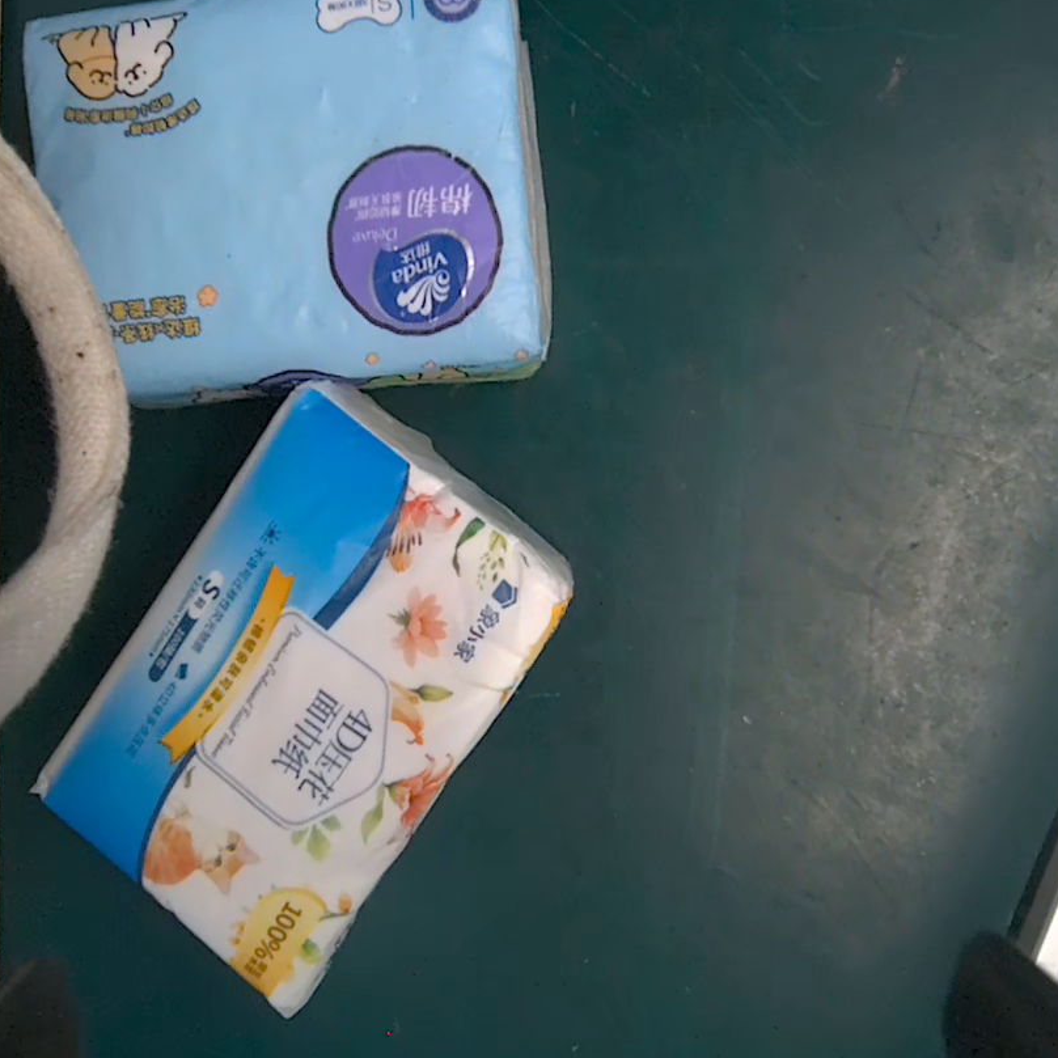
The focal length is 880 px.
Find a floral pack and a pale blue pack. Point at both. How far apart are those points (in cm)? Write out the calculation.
Floral pack: pixel (348, 625), depth ≈ 21.5 cm
Pale blue pack: pixel (287, 140), depth ≈ 23.3 cm
Difference in the image plane ≈ 11.8 cm
Depth difference = 23.3 - 21.5 = 1.8 cm
Distance = √(difference in the image plane² + depth difference²) = √(11.8² + 1.8²) = 11.9 cm
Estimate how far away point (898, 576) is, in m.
0.276
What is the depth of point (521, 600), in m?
0.218
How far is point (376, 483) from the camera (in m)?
0.217
